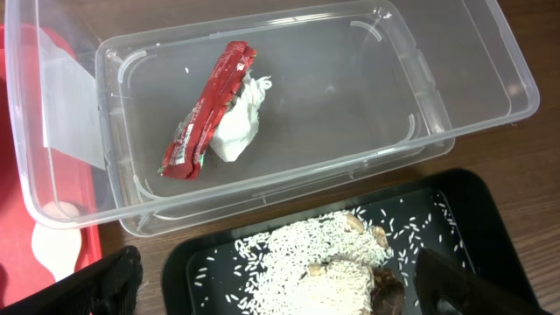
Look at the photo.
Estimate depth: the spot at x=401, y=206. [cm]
26.0 cm
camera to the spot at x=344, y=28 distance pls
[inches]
12.0 in
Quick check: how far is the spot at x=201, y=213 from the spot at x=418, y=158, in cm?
21.0 cm
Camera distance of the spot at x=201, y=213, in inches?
9.3 in
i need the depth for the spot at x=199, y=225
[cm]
23.5 cm
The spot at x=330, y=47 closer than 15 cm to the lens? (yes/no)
no
